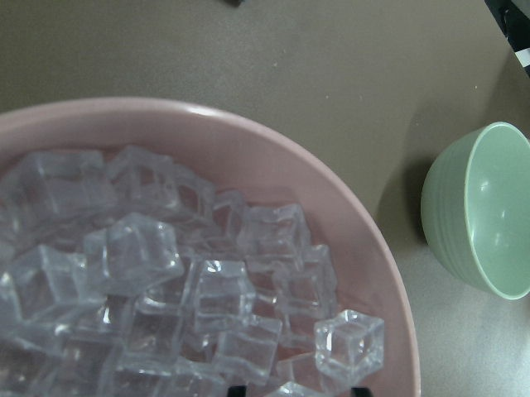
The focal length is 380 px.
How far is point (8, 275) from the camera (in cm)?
10.4
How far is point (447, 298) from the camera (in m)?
0.335
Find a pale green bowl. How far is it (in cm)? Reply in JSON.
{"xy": [475, 194], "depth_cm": 34.0}
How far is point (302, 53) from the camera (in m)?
0.261
